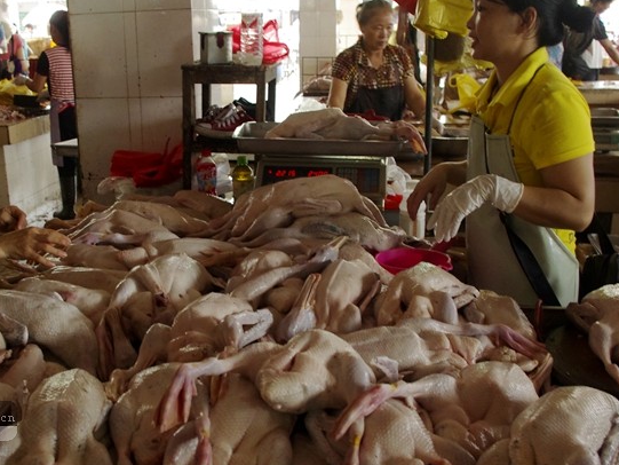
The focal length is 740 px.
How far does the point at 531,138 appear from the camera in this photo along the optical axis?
8.09ft

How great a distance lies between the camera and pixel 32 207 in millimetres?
7380

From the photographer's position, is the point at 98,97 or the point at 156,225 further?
the point at 98,97

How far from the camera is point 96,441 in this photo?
4.62 feet

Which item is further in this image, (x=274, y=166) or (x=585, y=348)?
(x=274, y=166)

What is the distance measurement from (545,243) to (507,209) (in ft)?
1.02

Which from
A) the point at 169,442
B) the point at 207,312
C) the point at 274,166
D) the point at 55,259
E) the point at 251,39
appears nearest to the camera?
the point at 169,442

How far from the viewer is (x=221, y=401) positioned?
147 centimetres

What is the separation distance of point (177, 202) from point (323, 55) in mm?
9013

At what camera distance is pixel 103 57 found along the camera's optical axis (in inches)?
177

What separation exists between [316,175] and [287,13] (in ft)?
65.5

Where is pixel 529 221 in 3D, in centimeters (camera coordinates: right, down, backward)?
(71, -3, -248)

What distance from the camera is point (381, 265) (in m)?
2.45

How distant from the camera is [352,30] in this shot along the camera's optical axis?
720 inches

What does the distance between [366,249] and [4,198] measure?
5.18m

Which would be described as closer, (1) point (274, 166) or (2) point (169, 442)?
(2) point (169, 442)

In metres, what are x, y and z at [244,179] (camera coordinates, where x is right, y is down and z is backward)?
(-0.34, -0.28, -3.85)

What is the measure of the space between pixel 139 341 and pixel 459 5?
199cm

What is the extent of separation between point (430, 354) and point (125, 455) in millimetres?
735

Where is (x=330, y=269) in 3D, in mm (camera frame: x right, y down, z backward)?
(55, 103, -2043)

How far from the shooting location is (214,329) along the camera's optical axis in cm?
173

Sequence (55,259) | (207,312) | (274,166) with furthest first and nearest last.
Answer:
(274,166), (55,259), (207,312)

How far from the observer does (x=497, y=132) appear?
104 inches
